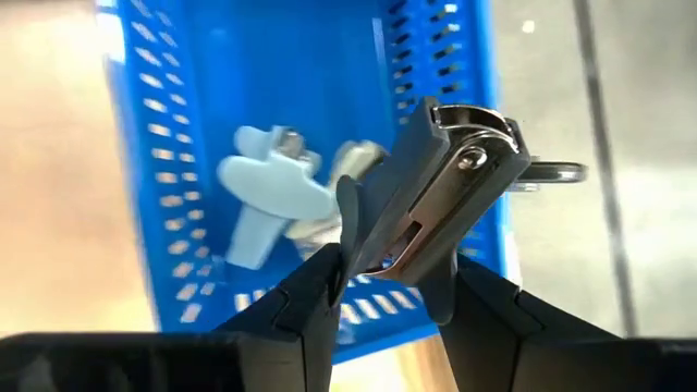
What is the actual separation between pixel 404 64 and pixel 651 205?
73.78 inches

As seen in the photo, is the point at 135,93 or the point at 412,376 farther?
the point at 412,376

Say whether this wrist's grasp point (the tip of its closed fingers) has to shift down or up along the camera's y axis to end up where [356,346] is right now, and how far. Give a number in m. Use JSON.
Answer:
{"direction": "down", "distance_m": 0.028}

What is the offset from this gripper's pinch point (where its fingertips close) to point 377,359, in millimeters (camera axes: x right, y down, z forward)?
(3, 62, 68)

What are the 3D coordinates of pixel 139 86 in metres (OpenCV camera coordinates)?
(-0.057, -0.030, 0.095)

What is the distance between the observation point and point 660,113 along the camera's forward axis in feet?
4.99

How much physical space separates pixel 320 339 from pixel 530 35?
149.7cm

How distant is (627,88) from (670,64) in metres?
0.29

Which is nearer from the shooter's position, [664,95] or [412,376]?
[412,376]

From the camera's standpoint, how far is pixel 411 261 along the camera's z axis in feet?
0.28

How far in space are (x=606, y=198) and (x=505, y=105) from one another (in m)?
0.62

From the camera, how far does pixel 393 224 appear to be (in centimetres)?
8.0

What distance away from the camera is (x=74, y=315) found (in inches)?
5.24

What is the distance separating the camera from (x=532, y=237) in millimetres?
1300

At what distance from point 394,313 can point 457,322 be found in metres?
0.05

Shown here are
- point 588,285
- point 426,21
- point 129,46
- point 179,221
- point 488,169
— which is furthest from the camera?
point 588,285

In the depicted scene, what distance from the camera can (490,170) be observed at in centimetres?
6.9

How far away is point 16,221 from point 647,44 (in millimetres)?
2046

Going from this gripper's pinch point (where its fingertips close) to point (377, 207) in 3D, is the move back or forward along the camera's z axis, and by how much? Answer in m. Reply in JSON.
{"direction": "back", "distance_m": 0.029}

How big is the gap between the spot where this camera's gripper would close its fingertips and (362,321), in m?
0.03

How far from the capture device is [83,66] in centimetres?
13.0

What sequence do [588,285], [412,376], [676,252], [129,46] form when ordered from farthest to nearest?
[676,252] > [588,285] > [412,376] > [129,46]

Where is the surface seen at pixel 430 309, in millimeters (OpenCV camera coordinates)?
(21, 30, 95)

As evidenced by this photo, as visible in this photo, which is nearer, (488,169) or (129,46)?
(488,169)

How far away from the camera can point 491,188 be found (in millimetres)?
70

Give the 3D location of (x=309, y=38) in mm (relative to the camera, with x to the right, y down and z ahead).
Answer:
(-18, -70, 153)

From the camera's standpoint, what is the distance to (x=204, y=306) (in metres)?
0.12
